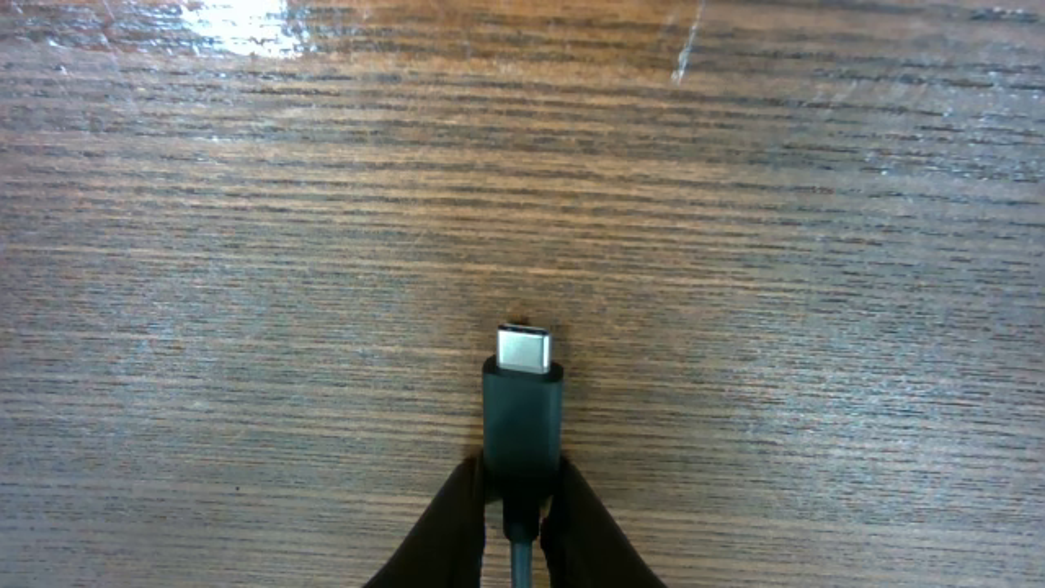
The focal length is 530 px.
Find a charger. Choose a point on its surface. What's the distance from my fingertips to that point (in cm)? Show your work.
Where the fingertips would meet: pixel (515, 487), depth ≈ 9.5 cm
Charger: pixel (520, 369), depth ≈ 8.0 cm
Ahead = object depth − fingertip depth = 8.0 − 9.5 = -1.5 cm
Right of the fingertips ≈ 0.1 cm
Down from the fingertips ≈ -2.3 cm
Total distance = √(ahead² + right² + down²) = √((-1.5)² + 0.1² + (-2.3)²) = 2.7 cm
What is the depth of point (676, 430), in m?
0.088
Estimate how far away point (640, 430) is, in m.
0.089
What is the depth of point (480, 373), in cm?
8.4
